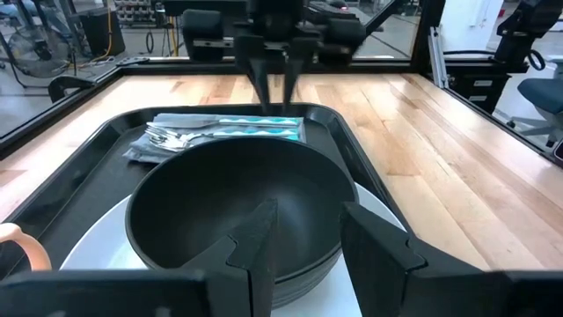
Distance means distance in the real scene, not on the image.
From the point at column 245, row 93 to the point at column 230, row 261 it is fifty-five centimetres.
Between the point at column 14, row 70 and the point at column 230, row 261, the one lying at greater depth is the point at column 14, row 70.
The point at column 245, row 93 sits fifty-eight centimetres from the camera.
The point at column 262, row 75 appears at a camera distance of twenty-nine centimetres.
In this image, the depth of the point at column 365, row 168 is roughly thirty-two centimetres.
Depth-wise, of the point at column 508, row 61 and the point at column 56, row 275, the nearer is the point at column 56, row 275.
